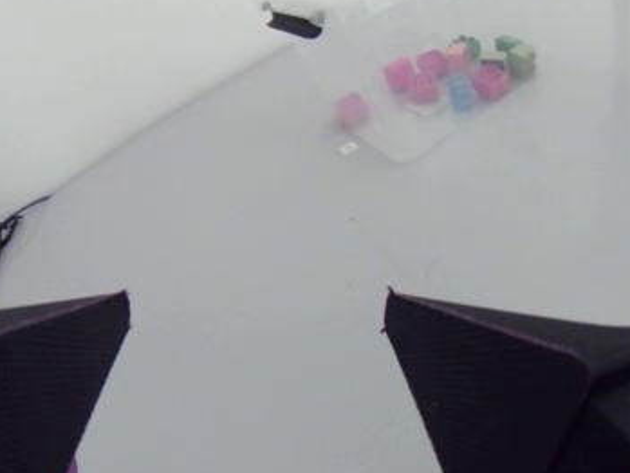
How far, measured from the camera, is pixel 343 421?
0.250 m

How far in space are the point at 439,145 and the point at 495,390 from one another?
360 mm

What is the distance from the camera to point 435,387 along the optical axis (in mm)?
86

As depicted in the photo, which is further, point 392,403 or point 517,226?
point 517,226

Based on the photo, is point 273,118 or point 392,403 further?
point 273,118

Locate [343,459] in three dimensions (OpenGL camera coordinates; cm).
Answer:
(2.2, -14.1, -23.2)

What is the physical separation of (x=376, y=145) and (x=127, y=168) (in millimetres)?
424

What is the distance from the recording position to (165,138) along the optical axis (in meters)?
0.639

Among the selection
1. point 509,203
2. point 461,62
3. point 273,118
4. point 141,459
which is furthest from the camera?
point 273,118

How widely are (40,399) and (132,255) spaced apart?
1.393ft

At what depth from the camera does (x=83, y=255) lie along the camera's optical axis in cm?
48.7

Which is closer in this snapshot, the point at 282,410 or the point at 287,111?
the point at 282,410

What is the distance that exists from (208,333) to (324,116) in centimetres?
30.5

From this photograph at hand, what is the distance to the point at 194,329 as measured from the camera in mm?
344

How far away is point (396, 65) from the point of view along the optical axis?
309mm

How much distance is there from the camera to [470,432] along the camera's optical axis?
0.073 m

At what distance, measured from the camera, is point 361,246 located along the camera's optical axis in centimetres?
34.4

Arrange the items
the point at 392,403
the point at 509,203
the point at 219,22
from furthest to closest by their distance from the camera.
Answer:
the point at 219,22
the point at 509,203
the point at 392,403

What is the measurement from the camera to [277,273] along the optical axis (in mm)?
357

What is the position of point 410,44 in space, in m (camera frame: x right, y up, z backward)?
(0.082, 0.153, -0.300)

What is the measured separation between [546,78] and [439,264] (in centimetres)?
28.3

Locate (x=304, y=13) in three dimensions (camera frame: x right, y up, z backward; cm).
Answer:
(-0.4, 17.4, -28.7)

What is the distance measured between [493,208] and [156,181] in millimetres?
445
